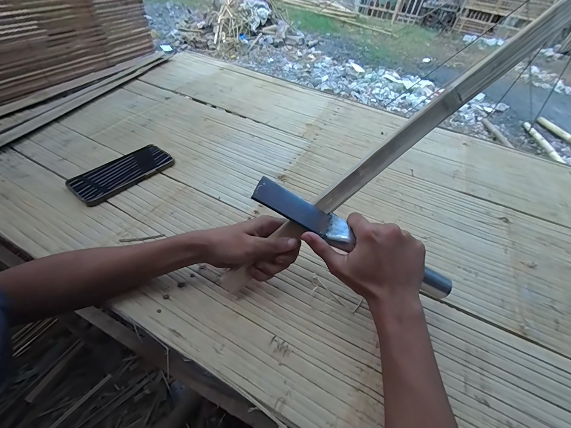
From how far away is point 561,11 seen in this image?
302 mm

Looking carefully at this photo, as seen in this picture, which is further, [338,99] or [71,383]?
[71,383]

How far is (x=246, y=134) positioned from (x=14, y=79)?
53.8 cm

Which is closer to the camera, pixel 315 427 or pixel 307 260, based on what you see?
pixel 315 427

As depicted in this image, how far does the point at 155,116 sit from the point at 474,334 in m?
0.739

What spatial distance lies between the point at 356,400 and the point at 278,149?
0.473m

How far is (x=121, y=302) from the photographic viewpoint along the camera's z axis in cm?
31.4

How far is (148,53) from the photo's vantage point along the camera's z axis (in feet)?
2.675

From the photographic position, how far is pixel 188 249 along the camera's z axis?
29.9 cm

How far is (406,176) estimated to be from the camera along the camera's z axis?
0.553 m

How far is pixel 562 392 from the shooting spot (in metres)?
0.284

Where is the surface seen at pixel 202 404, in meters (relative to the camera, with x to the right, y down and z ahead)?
(-0.294, 0.673, 0.897)

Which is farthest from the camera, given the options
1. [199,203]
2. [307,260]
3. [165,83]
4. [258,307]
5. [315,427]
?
[165,83]

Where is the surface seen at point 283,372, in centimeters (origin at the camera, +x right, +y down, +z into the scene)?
(-0.2, 17.2, 27.7)

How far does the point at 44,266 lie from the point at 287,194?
11.00 inches

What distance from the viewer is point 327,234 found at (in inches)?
11.54

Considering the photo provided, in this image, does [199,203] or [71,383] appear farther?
[71,383]

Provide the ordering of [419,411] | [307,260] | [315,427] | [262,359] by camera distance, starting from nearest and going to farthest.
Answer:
[419,411]
[315,427]
[262,359]
[307,260]

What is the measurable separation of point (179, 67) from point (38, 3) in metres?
0.333

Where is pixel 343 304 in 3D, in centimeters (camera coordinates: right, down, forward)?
(7.8, 12.1, 34.0)

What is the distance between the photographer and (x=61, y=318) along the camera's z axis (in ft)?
3.069

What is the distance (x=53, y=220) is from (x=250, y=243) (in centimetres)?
33.3

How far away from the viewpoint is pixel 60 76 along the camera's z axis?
64.8 centimetres
